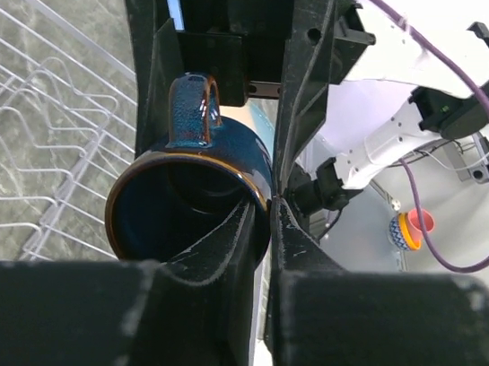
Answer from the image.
Relative to the gripper, how far over to the left or right is the small dark-blue mug at [182, 187]? Use millimetres. Answer in JSON. Count right as positive. Answer: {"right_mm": -43}
Along the direction of approach, how far does the small dark-blue mug at [182, 187] lie ahead of the tips? Use millimetres. Answer in JSON. Answer: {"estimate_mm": 21}
